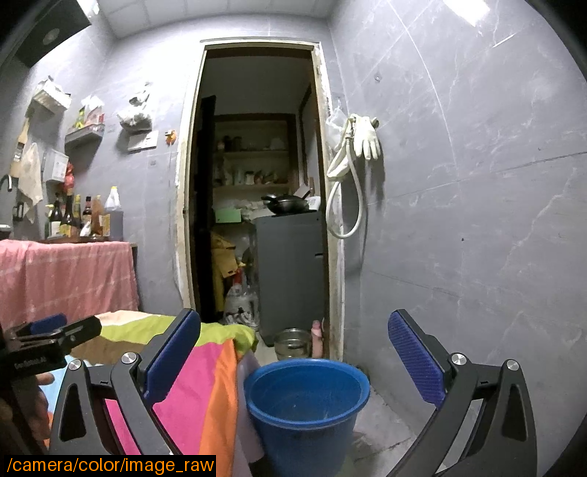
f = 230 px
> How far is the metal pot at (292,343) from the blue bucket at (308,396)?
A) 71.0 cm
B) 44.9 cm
A) 71.0 cm
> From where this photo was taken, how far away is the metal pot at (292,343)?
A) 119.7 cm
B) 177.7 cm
A) 119.7 cm
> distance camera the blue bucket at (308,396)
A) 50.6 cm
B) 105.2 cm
A) 50.6 cm
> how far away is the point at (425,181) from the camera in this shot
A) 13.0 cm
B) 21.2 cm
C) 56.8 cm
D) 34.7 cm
C) 56.8 cm
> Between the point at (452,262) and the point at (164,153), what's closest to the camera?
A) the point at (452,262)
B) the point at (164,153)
A) the point at (452,262)
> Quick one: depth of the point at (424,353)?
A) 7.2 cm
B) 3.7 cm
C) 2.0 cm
A) 7.2 cm
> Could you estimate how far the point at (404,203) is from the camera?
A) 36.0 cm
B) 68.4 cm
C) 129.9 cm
B) 68.4 cm
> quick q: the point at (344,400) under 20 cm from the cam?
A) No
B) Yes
A) No
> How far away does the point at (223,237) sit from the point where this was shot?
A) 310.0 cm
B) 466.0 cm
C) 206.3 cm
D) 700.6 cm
C) 206.3 cm
